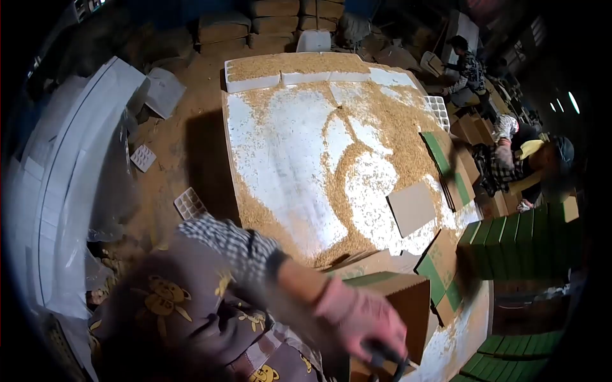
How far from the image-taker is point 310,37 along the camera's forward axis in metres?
1.46

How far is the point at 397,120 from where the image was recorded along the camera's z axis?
831 millimetres

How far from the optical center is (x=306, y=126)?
0.75 m

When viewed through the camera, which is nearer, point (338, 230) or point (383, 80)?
point (338, 230)

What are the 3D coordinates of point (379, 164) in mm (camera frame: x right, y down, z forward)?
(320, -110, 755)

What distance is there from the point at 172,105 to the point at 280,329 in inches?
74.58

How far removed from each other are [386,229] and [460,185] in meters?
0.57

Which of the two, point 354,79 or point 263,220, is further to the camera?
point 354,79

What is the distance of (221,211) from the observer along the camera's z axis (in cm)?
116.9

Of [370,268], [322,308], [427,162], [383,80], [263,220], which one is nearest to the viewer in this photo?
[322,308]

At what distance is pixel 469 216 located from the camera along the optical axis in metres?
0.77

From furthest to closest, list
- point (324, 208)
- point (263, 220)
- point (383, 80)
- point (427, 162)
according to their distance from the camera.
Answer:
1. point (383, 80)
2. point (427, 162)
3. point (324, 208)
4. point (263, 220)

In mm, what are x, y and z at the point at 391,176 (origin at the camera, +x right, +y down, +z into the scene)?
(372, -59, 748)

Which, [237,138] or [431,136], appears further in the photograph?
[431,136]

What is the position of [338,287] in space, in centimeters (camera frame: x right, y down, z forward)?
(4.5, 12.0, 22.0)

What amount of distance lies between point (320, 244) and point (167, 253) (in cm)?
51.2

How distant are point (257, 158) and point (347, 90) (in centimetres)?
56.8

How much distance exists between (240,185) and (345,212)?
0.37 m

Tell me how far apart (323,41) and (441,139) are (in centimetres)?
149.4

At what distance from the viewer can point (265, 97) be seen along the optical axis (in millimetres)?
760

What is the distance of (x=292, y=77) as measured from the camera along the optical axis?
0.77m

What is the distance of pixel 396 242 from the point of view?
2.171 feet

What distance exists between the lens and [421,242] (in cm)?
68.3
